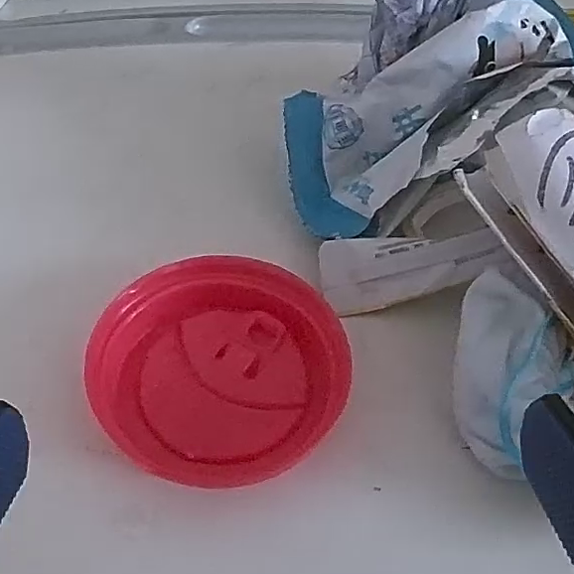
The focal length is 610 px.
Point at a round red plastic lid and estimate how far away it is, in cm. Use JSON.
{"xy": [217, 369], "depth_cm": 20.7}
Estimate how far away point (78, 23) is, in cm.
39.4
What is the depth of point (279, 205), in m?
0.269
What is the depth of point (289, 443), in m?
0.188
